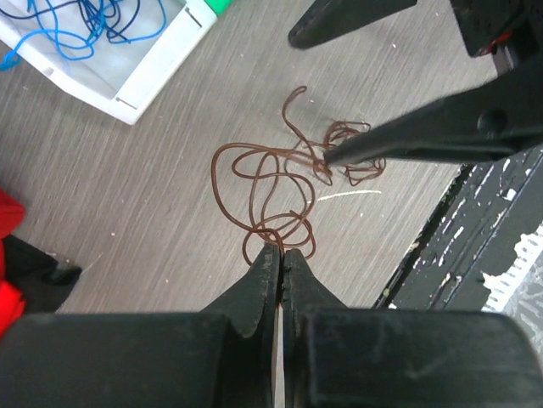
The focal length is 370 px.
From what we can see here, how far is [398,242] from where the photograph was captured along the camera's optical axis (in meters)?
0.40

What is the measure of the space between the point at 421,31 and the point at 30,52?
332mm

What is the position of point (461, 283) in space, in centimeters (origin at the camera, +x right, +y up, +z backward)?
(21.7, -9.0, -40.7)

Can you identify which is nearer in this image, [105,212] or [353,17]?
[353,17]

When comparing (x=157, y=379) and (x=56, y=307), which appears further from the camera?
(x=56, y=307)

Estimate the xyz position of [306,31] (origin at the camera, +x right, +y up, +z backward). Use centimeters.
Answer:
(1.7, 8.1, -17.2)

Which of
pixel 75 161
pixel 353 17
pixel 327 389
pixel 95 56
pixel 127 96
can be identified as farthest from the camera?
pixel 75 161

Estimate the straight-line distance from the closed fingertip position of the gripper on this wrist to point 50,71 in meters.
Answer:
0.23

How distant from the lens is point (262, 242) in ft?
1.28

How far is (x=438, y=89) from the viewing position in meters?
0.36

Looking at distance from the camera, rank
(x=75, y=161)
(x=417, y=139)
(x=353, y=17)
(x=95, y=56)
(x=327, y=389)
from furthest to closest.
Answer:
(x=75, y=161)
(x=95, y=56)
(x=353, y=17)
(x=417, y=139)
(x=327, y=389)

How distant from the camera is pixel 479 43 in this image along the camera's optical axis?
0.510 ft

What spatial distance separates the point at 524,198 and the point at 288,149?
10.42 inches

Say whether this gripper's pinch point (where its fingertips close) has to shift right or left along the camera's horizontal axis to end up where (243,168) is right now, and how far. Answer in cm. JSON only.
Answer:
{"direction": "left", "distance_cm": 3.0}

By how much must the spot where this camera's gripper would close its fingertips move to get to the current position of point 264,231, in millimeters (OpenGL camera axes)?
(-10, -10, -237)

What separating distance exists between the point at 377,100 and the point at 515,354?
36.0 cm

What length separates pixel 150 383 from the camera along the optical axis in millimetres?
31

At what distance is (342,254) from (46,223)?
1.007 ft

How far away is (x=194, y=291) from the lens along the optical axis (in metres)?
0.40

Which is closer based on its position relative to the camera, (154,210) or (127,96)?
(127,96)

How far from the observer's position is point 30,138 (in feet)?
1.17

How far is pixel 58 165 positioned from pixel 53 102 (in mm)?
59

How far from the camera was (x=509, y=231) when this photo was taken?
0.40 meters

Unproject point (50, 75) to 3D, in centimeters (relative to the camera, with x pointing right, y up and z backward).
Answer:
(-16.0, 9.4, -27.1)

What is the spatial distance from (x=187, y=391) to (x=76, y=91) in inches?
11.92

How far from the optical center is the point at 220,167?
14.55 inches

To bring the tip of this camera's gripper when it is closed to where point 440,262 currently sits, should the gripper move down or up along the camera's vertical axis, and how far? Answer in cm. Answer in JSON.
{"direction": "down", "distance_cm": 4.7}
